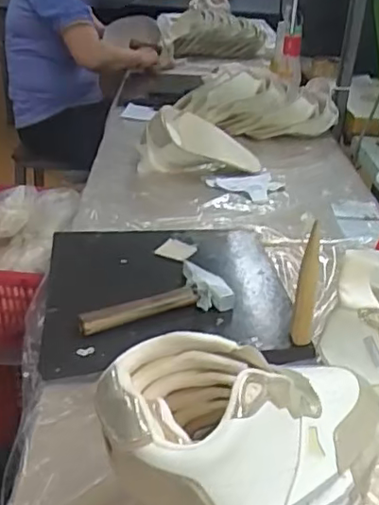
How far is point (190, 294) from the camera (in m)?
0.710
